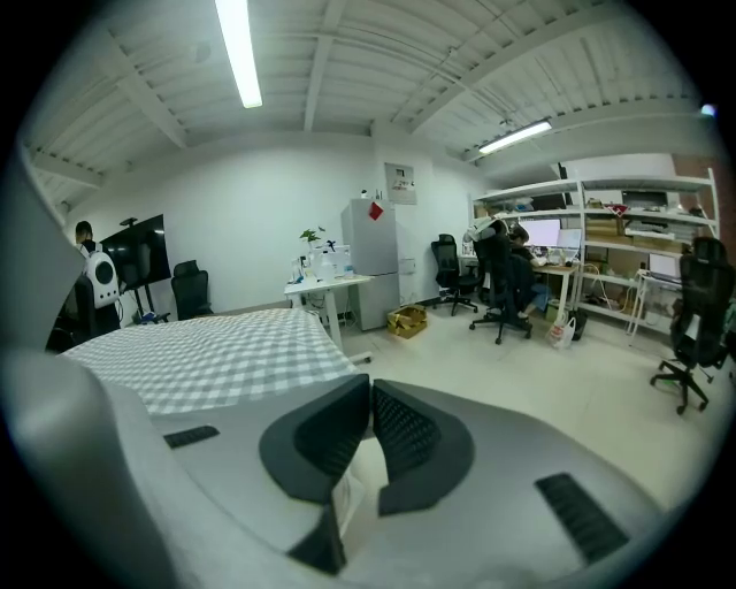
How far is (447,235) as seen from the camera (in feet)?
7.807

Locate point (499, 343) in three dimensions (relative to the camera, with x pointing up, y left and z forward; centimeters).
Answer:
(-49.3, -124.9, 138.8)

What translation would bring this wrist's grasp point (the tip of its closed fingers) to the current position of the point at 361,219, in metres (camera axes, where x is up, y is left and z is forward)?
(0.797, 0.070, 1.576)

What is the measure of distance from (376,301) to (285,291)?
1.089m

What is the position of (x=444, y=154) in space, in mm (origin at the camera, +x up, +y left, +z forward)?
(2435, -1333, 2440)

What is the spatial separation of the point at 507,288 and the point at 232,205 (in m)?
3.019

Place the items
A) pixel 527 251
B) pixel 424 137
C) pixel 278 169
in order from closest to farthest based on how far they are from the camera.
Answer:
1. pixel 527 251
2. pixel 278 169
3. pixel 424 137

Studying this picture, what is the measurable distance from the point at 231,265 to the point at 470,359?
268.9cm

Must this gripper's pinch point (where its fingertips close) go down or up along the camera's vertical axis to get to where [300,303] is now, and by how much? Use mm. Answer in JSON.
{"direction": "down", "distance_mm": 91}

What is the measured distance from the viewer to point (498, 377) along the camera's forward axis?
1.020 meters

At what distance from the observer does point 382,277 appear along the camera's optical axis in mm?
1898

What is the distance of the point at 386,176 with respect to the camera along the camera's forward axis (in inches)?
79.10

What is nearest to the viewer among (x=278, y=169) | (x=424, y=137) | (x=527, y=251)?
(x=527, y=251)

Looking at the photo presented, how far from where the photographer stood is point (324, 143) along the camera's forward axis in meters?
1.804

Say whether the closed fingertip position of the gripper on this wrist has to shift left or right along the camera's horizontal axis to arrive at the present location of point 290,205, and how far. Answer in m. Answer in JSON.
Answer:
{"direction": "left", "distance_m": 0.941}

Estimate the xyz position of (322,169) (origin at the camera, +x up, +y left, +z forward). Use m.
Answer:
(1.549, 0.590, 1.878)

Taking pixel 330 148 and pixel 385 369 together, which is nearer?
pixel 385 369

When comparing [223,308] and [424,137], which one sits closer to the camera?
[223,308]

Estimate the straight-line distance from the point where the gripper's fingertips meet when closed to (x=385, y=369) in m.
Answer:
1.353

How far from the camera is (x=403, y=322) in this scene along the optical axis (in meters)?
1.769

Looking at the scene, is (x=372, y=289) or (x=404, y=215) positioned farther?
(x=404, y=215)

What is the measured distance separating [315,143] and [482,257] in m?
2.427

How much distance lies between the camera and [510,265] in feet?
4.062

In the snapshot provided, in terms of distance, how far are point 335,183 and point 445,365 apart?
2.352m

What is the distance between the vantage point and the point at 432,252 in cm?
240.2

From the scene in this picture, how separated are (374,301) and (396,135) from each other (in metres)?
2.353

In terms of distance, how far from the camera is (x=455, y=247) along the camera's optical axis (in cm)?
245.6
